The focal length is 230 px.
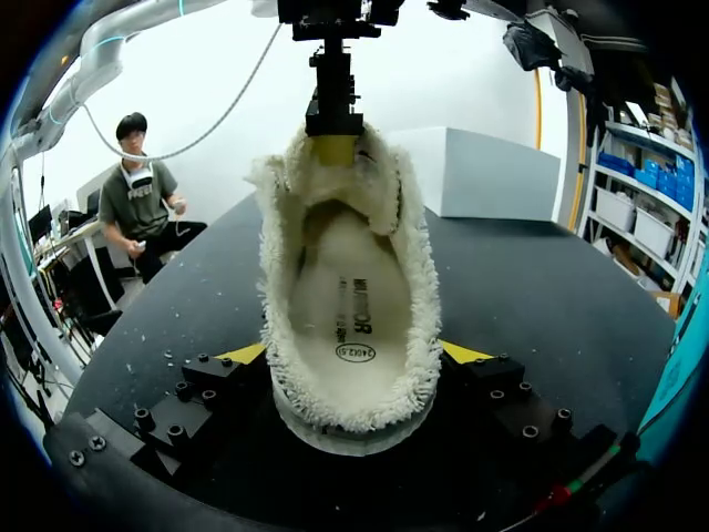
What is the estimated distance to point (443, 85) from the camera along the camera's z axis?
44.68 inches

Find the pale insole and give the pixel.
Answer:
[351,317]

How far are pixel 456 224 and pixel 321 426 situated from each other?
31.9 centimetres

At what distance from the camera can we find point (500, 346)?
121 millimetres

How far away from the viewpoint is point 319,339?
10.4 cm

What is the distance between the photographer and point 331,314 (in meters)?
0.12

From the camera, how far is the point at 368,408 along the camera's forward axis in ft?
0.21

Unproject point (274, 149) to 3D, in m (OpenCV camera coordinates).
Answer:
(-0.511, -0.710, 1.277)

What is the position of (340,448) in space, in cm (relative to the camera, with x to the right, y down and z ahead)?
(-0.6, 6.8, 6.6)

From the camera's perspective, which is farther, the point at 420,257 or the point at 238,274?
the point at 238,274

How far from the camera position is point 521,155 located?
299 mm

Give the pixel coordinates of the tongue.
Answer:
(331,183)

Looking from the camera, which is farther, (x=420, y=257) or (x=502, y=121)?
(x=502, y=121)

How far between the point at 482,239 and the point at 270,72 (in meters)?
1.54

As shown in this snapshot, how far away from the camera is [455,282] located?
0.19 m

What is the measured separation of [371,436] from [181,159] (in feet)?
6.12

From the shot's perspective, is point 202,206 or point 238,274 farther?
point 202,206

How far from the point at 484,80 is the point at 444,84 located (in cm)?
34.1

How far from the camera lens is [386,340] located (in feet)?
0.34
